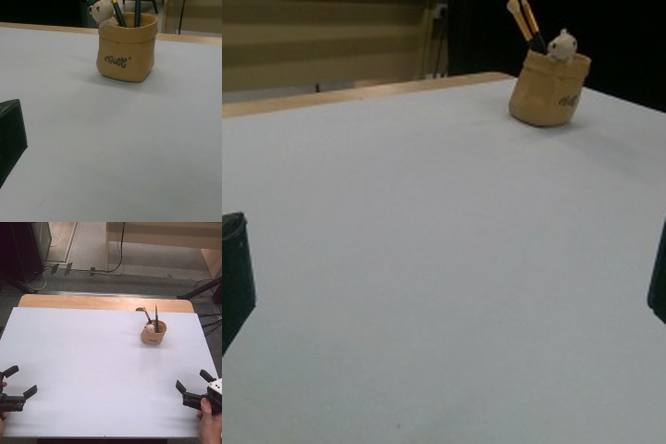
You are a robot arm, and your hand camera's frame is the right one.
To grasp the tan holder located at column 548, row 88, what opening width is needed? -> 7.1 cm
